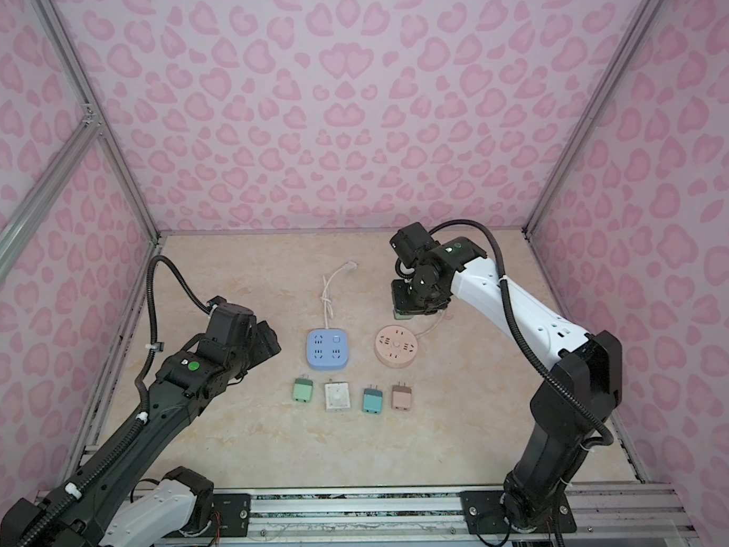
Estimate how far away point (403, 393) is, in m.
0.884
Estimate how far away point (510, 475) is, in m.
0.666
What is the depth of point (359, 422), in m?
0.864
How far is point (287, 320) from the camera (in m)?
1.033
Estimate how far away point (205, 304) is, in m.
0.713
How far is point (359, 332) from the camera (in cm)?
100.5
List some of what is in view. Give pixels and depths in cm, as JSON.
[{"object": "teal plug adapter", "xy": [372, 402], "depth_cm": 87.2}, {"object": "blue square power strip", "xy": [328, 349], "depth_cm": 93.9}, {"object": "white plug adapter", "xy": [338, 397], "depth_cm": 87.1}, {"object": "white power strip cable", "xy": [350, 265], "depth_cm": 111.5}]
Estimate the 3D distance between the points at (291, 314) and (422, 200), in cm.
52.3
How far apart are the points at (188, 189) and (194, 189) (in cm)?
1.8
